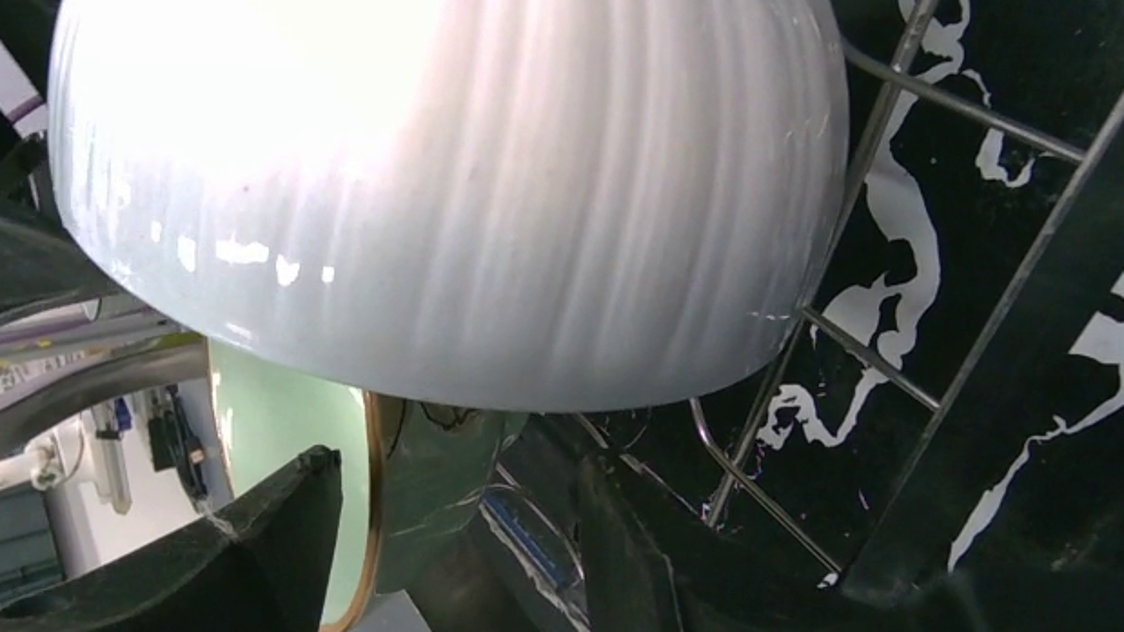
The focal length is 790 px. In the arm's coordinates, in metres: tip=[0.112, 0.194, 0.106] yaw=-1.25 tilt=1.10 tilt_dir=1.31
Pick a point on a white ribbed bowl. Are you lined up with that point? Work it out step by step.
White ribbed bowl: at (447, 151)
Spot straight below the gripper: (453, 462)
Offset right in the picture ≈ 0.049 m
Offset up in the picture ≈ 0.062 m
Picture right, in the arm's axes = (cos(yaw), sin(yaw)) = (cos(-1.25), sin(-1.25)) = (0.315, -0.949)
Picture up, in the arm's axes = (-sin(yaw), cos(yaw)) = (0.949, 0.315)
Move = offset right * picture right + offset up * picture up = 0.049 * (0.315, -0.949) + 0.062 * (0.949, 0.315) = (0.074, -0.027) m
New position = tip + move = (0.112, 0.194) + (0.074, -0.027) = (0.186, 0.167) m
Length of the move = sqrt(0.074^2 + (-0.027)^2) = 0.079 m
Lined up (within 0.02 m)? 0.079 >= 0.02, so no
